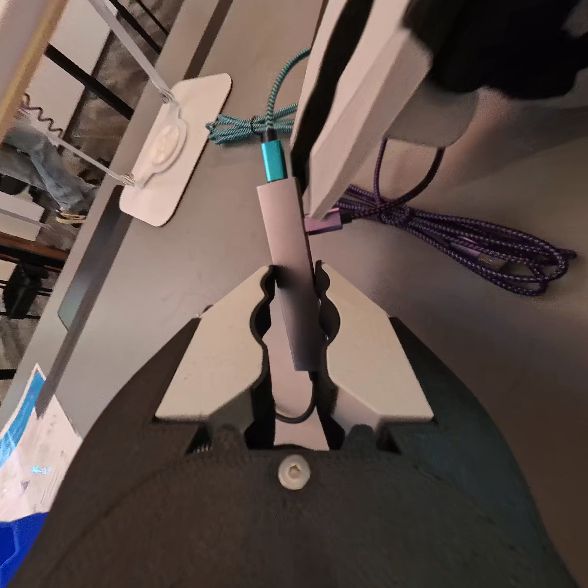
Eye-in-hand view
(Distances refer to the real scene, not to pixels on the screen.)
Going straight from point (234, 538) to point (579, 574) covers 16.8 cm.
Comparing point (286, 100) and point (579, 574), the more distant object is point (286, 100).
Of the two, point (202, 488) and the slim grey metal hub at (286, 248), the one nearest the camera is point (202, 488).
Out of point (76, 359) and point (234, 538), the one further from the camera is point (76, 359).
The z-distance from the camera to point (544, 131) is 15.0 cm.
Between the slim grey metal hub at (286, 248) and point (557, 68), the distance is 12.5 cm.
